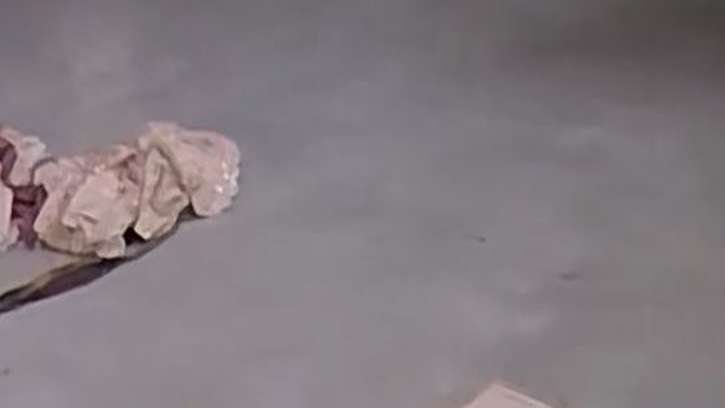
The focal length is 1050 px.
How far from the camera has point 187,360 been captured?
147.2cm

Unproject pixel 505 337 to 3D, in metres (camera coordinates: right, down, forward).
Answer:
(0.203, 0.190, 1.510)

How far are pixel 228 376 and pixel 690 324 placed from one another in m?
0.699

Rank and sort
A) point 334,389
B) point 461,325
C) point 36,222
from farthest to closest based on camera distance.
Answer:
point 36,222, point 461,325, point 334,389

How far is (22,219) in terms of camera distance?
1.749m

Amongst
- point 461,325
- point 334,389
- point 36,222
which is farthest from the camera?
point 36,222

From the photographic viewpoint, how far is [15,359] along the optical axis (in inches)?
56.94

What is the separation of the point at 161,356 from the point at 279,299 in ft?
0.741

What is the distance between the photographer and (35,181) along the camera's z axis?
1786mm

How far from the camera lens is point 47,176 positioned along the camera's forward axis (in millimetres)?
1784

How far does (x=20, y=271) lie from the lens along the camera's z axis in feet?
5.632

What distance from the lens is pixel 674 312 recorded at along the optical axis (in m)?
1.619

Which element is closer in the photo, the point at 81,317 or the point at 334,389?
the point at 334,389

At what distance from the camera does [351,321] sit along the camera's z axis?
62.43 inches

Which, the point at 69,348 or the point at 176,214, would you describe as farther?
the point at 176,214

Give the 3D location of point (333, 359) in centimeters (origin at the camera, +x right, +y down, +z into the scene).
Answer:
(-4.2, 22.2, 150.8)

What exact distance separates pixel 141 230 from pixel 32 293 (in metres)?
0.222

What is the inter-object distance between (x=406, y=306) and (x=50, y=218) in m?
0.625

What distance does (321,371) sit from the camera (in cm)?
145.6

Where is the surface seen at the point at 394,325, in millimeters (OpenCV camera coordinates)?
(47, 181, 1570)

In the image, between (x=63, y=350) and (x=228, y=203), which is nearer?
(x=63, y=350)

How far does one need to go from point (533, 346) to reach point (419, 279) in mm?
238

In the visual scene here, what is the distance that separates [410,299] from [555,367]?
26.3 cm
